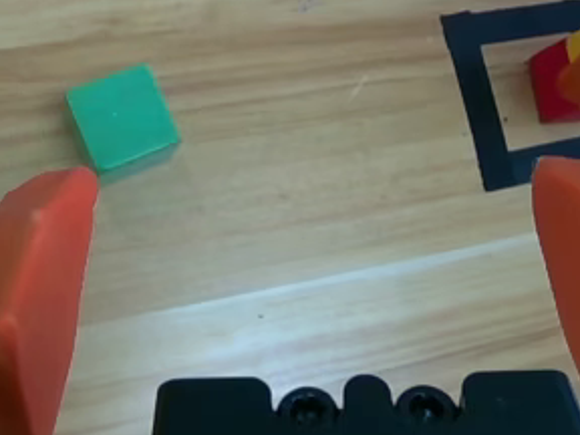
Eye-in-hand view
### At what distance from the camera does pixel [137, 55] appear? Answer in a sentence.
I'd estimate 397 mm.

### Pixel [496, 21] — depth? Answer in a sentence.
It's 455 mm away.

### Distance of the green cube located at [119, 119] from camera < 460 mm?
yes

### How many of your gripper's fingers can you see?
Two fingers.

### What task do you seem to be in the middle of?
I seem to be moving blocks into a marked area on the table.

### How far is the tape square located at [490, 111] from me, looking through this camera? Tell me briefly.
445 mm or so.

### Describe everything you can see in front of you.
I'm looking down at a light wooden surface with a green block on the left. At the upper right, a black outline surrounds a red object with something orange and yellow beside it, partly cut off by the frame. My own gripper's red-orange fingers show at both sides, with a black part at the bottom.

